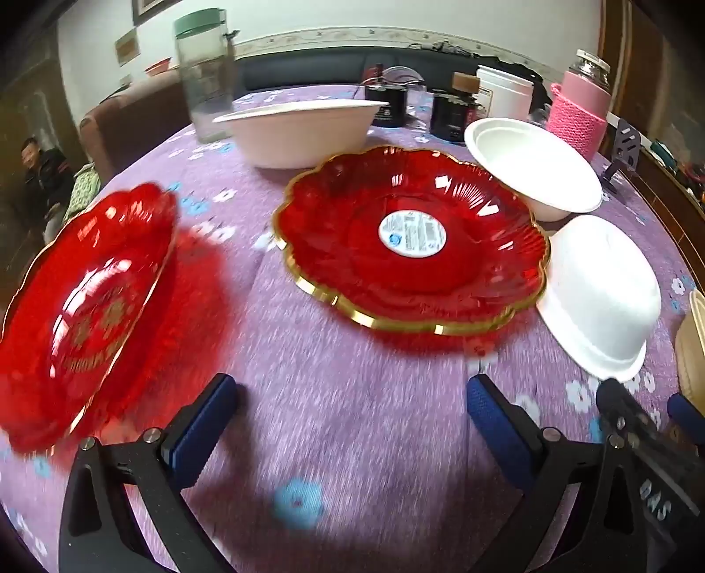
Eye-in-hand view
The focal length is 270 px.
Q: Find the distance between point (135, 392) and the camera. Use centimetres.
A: About 9.0 cm
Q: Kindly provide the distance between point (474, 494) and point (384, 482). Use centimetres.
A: About 3.5 cm
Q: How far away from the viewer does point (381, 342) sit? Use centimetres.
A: About 10.7 cm
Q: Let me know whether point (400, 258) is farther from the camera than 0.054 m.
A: Yes
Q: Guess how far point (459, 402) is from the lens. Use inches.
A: About 3.7 in
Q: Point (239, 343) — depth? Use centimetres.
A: About 10.6 cm
